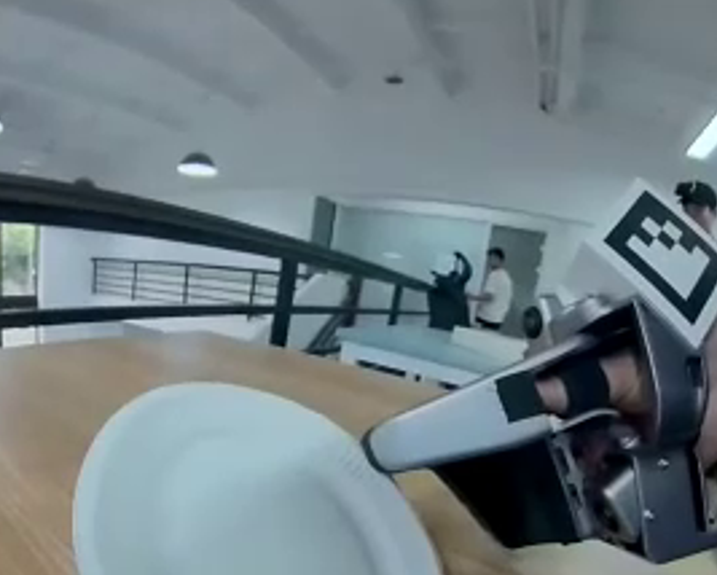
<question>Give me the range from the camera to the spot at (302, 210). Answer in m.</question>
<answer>~6.787 m</answer>
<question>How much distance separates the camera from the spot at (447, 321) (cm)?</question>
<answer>~307.8 cm</answer>
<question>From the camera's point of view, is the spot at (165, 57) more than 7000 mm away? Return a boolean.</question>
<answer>false</answer>
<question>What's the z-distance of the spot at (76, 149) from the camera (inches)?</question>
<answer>~264.0 in</answer>
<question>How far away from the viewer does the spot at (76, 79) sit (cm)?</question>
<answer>~484.7 cm</answer>
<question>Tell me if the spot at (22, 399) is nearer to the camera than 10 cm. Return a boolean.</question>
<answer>false</answer>
